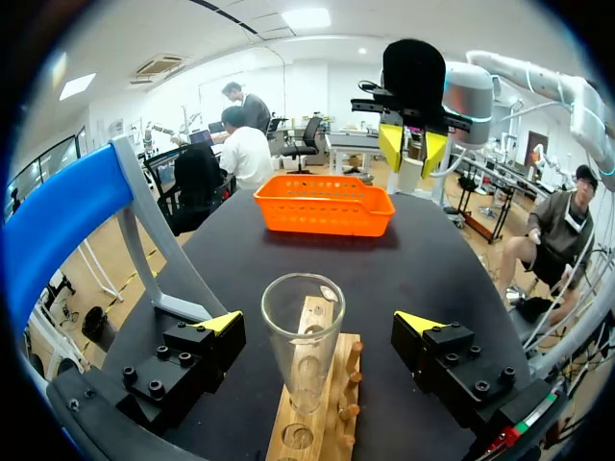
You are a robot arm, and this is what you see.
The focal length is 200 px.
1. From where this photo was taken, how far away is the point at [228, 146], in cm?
124.9 centimetres
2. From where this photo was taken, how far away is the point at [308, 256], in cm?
38.4 centimetres
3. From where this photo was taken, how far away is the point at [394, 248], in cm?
40.2 centimetres
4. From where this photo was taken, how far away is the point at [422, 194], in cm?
226.0 centimetres
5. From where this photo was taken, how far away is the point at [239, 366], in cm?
20.7 centimetres
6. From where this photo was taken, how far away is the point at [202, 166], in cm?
96.1 centimetres
